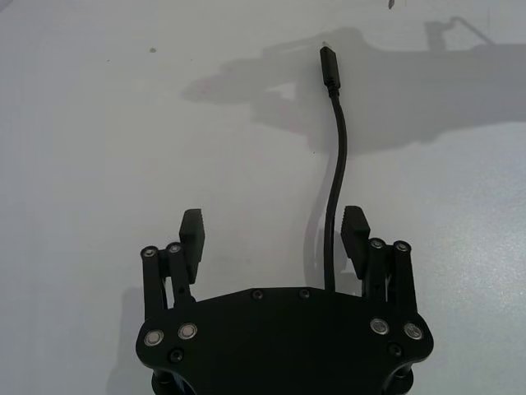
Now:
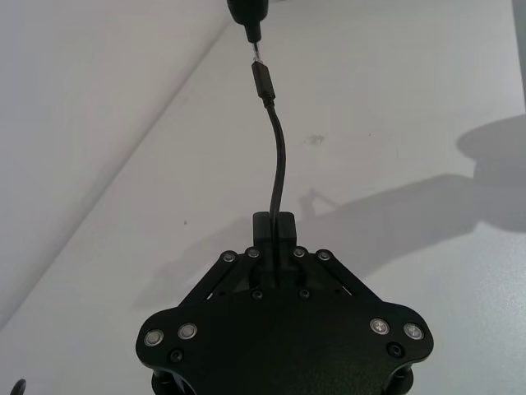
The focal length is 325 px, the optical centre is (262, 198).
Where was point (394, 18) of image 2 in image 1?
out of view
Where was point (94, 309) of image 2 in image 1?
[17, 136]
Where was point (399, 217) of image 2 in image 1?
[486, 103]
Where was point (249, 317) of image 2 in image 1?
on the gripper
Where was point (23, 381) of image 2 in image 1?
out of view
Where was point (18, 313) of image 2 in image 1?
out of view
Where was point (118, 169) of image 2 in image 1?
out of view
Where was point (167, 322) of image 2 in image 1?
on the gripper
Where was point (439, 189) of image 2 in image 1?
out of view
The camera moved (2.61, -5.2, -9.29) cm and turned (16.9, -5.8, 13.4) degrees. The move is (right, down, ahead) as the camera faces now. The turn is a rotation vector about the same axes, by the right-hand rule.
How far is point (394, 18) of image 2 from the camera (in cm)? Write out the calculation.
In image 1: out of view, so can't triangulate
Depth by eye ≈ 53.4 cm
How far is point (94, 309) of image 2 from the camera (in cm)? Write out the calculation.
In image 1: (17, 136)
Lens distortion: small
With the camera's turn undone = (17, 136) rotated by (-16.9, 5.8, -13.4) degrees = (66, 284)
Parallax in x = 66 − 94 = -28 px
Pixels from centre = 66 − 262 = -196 px
Depth = (focal length × move right − pixels from centre × move ahead) ÷ parallax = (325 × 2.61 − (-196) × (-9.29)) ÷ (-28) = (848.25 − 1820.84) ÷ (-28) = -972.59 ÷ (-28) = 34.7 cm
